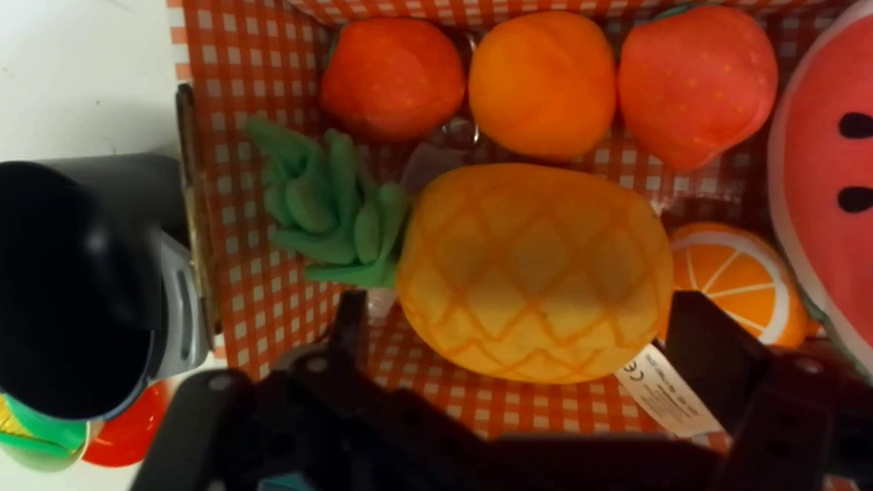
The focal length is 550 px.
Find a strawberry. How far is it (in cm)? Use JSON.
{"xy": [697, 84], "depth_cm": 18.3}
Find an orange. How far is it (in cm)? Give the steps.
Location: (543, 84)
Edge pixels: (468, 88), (615, 83)
Size in pixels = sqrt((615 - 468)^2 + (88 - 83)^2) = 147 px
Actual size: about 5.3 cm
Distance = focal length * actual size / size in pixels = 550 * 5.3 / 147 = 19.8 cm
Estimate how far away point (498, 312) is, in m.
0.180
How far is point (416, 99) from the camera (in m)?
0.204
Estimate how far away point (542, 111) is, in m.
0.197
